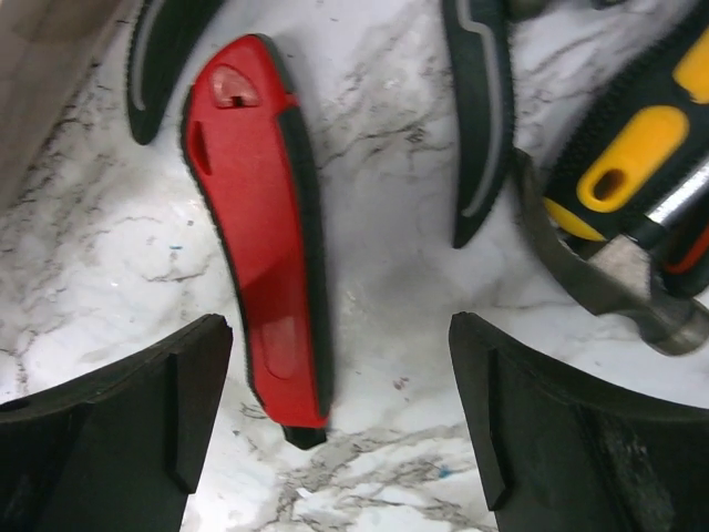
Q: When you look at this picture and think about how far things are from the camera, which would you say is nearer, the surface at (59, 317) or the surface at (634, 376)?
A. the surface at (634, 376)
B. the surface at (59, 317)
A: A
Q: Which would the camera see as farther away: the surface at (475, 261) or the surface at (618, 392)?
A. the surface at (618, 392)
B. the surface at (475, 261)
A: B
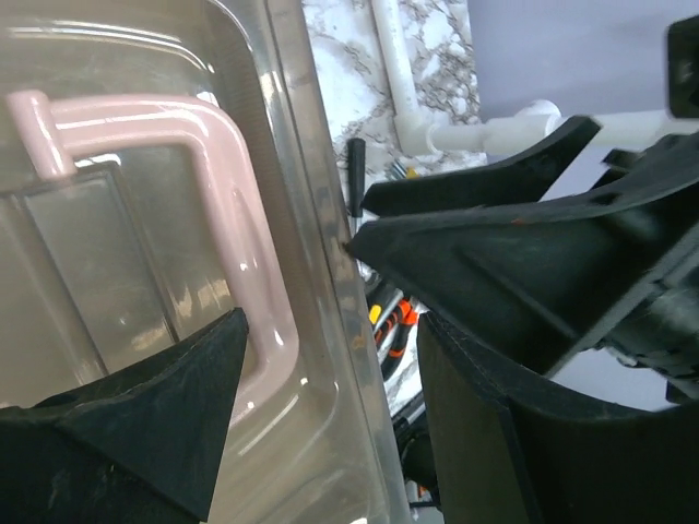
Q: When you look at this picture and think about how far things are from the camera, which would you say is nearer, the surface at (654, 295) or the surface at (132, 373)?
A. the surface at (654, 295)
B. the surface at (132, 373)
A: B
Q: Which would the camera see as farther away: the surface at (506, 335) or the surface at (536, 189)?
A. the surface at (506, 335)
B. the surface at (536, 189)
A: B
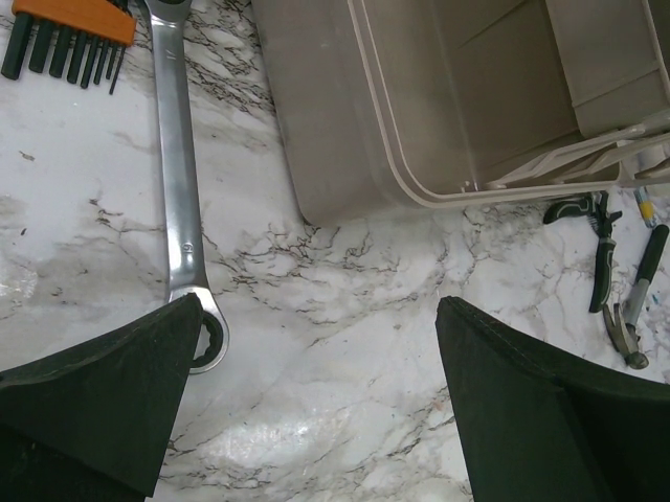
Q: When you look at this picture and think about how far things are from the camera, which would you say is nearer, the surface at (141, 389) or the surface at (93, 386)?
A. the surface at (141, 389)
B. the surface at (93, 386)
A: B
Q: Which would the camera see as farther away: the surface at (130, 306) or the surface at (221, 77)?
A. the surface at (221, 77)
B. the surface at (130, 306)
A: A
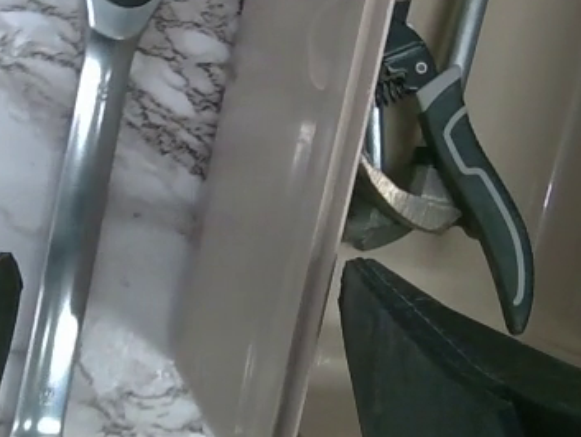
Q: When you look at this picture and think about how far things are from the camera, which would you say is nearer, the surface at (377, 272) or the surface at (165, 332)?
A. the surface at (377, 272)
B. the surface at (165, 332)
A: A
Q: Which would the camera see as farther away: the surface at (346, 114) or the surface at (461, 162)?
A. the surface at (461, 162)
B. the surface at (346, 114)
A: A
